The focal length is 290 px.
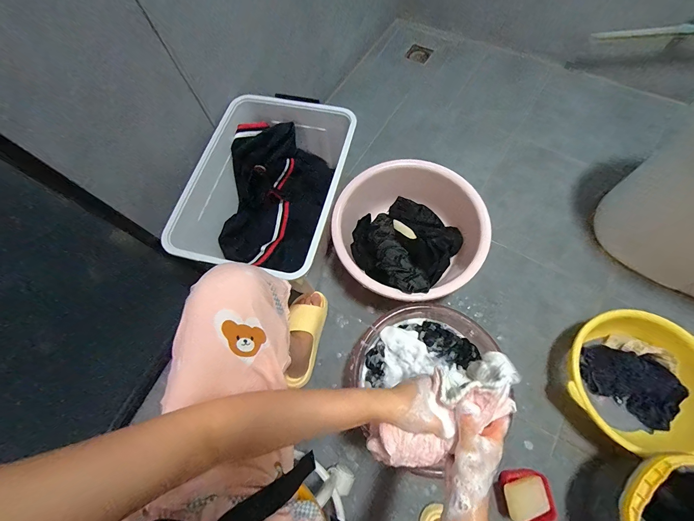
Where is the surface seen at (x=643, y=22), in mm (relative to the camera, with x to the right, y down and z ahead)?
(907, -729, 897)

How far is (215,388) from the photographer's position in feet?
1.224

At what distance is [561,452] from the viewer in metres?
0.663

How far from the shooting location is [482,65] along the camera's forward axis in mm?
1131

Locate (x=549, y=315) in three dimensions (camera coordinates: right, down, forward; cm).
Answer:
(53.8, 14.7, 77.8)

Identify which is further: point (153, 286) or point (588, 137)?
point (588, 137)

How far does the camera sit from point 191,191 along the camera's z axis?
0.651m

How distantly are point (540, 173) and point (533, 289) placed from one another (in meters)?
0.381

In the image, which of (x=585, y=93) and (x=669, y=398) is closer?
(x=669, y=398)

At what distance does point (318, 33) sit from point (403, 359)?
990 millimetres

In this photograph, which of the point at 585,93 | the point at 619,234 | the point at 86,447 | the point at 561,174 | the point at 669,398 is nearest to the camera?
the point at 86,447

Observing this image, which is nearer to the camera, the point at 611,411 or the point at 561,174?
the point at 611,411

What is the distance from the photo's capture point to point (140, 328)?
1.772 feet

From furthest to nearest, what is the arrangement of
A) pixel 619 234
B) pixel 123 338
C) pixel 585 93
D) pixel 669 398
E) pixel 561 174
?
pixel 585 93
pixel 561 174
pixel 619 234
pixel 669 398
pixel 123 338

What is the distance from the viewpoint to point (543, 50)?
105.0 centimetres

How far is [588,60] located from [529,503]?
1.322 m

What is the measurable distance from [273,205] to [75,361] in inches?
21.33

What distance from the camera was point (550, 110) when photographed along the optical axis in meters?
1.065

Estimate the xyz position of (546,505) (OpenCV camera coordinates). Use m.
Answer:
(0.404, 0.496, 0.594)

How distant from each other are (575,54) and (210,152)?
1.241 metres

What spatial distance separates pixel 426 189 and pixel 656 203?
1.825ft

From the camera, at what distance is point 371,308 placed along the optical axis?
2.634 feet

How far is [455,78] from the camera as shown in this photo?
3.765 ft
